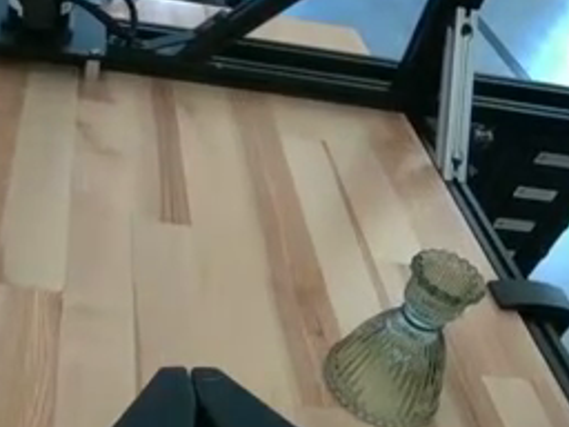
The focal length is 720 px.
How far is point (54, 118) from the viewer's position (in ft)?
1.963

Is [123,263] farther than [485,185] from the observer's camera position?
No

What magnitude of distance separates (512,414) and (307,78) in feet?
1.300

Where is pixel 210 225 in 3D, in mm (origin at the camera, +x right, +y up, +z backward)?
(-57, -9, -543)

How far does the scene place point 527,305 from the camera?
563 millimetres

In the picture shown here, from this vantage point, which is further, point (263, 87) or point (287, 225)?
point (263, 87)

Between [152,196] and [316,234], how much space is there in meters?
0.130

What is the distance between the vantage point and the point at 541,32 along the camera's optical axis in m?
3.961

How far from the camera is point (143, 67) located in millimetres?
703

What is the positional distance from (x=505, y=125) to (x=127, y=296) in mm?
509

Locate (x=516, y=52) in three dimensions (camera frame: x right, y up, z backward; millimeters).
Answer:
(1018, 720, -3645)

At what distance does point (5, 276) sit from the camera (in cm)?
43.5

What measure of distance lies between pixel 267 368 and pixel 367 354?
5.9cm

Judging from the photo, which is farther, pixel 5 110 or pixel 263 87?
pixel 263 87

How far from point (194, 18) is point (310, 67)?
0.478 ft

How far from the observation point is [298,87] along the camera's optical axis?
751 mm

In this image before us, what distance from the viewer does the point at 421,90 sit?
30.27 inches

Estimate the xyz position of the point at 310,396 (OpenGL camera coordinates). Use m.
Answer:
(0.014, -0.110, -0.436)

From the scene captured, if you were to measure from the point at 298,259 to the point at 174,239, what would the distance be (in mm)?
93

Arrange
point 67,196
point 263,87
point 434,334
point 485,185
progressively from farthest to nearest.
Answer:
point 485,185 → point 263,87 → point 67,196 → point 434,334

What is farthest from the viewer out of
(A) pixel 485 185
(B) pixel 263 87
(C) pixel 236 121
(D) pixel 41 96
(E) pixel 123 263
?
(A) pixel 485 185

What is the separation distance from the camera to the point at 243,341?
17.93 inches

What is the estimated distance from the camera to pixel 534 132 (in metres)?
0.831
